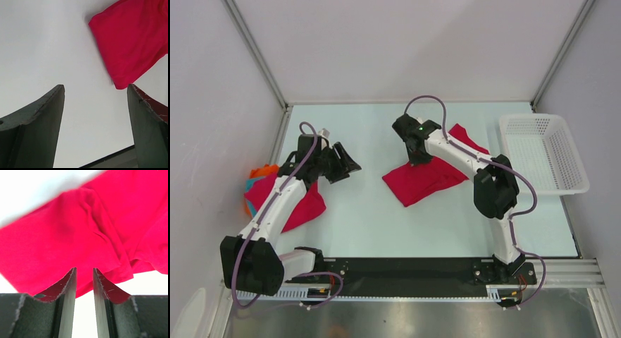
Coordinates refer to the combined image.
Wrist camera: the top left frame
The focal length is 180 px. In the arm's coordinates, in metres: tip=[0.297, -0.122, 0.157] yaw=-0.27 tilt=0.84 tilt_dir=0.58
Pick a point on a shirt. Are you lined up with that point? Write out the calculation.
Shirt: at (152, 31)
Spot straight below the gripper: (34, 55)
Gap right in the picture ≈ 0.238 m
Gap up in the picture ≈ 0.019 m
Picture right, in the arm's axes = (cos(yaw), sin(yaw)) = (cos(-0.27), sin(-0.27)) = (0.964, -0.267)
Picture up, in the arm's axes = (-sin(yaw), cos(yaw)) = (0.267, 0.964)
Move = gap right × picture right + gap up × picture up = 0.238 × (0.964, -0.267) + 0.019 × (0.267, 0.964) = (0.235, -0.045) m
New position = tip + move = (0.297, -0.122) + (0.235, -0.045) = (0.532, -0.167) m
Length of the move = √(0.235² + (-0.045)²) = 0.239 m
Lined up (within 0.02 m)? 0.239 ≥ 0.02, so no
